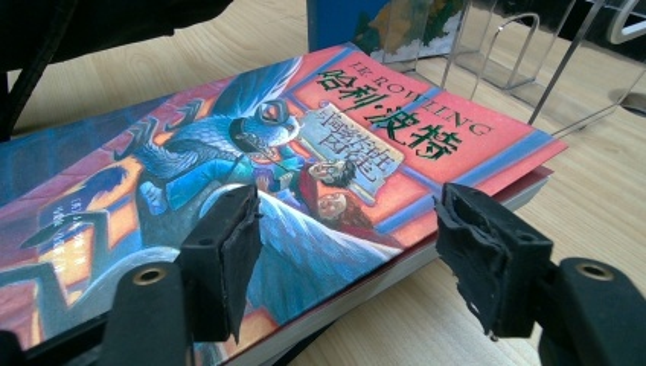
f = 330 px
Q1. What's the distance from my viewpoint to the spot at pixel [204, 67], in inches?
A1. 14.7 in.

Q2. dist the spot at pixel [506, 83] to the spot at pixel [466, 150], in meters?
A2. 0.250 m.

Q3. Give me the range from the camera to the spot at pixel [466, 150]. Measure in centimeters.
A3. 15.2 cm.

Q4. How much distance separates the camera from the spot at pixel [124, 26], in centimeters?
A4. 23.3 cm.

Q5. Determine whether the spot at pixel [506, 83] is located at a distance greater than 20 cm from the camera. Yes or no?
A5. Yes.

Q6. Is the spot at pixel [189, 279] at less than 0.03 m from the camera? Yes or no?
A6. No.

